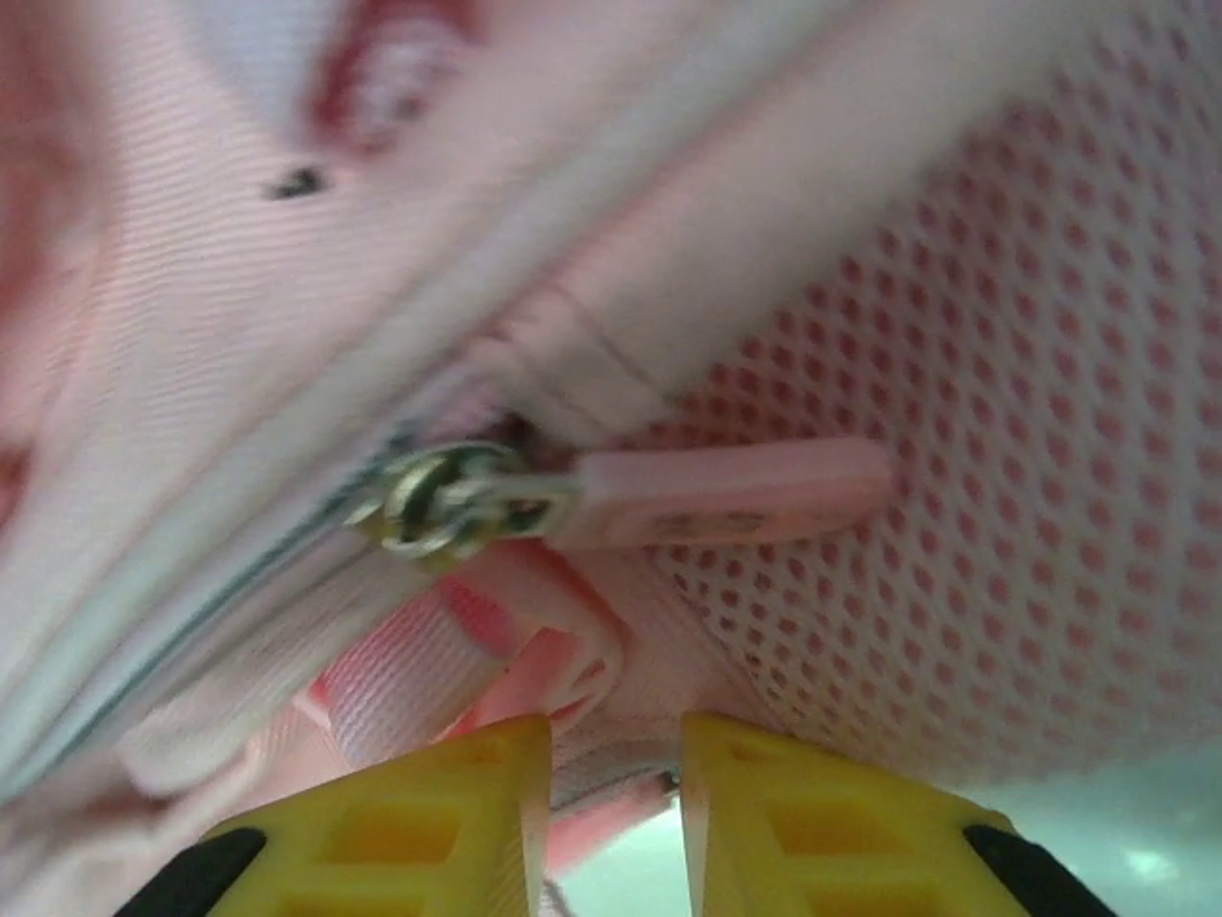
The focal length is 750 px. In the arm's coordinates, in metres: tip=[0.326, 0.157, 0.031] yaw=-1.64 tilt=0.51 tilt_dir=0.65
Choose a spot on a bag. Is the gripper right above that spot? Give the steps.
Bag: pixel (631, 363)
Going straight down, the gripper lands at: (617, 749)
Offset right in the image ≈ 0.008 m
Offset up in the image ≈ 0.047 m
Image right, in the arm's axes = (cos(yaw), sin(yaw)) = (cos(-1.64), sin(-1.64)) = (-0.069, -0.998)
Image up, in the arm's axes = (-sin(yaw), cos(yaw)) = (0.998, -0.069)
Move = offset right · image right + offset up · image up = 0.008 · (-0.069, -0.998) + 0.047 · (0.998, -0.069) = (0.046, -0.011) m
Goal = tip + move = (0.326, 0.157) + (0.046, -0.011) = (0.372, 0.146) m
Distance to move = √(0.046² + (-0.011)²) = 0.047 m
Lined up (within 0.02 m)? 0.047 ≥ 0.02, so no
